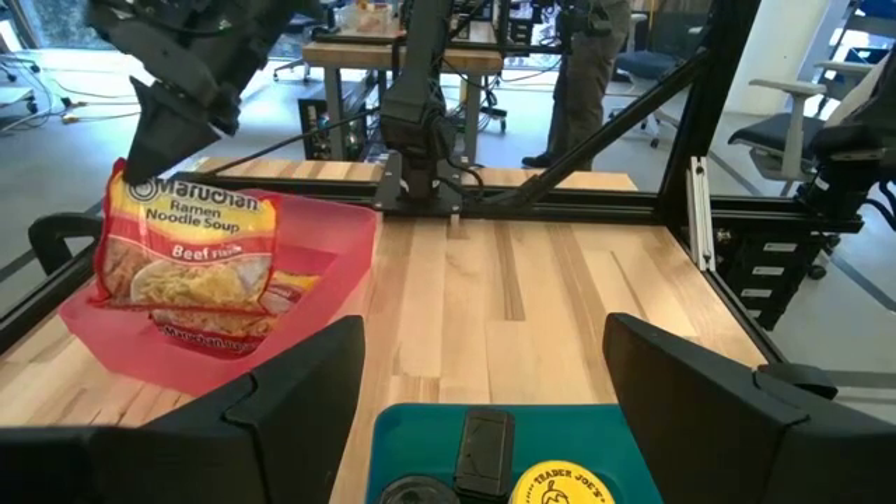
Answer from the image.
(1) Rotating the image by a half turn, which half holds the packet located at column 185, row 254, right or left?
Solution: right
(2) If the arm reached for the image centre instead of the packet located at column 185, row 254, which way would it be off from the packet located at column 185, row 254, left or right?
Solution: right
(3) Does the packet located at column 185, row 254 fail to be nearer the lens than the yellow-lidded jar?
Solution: yes
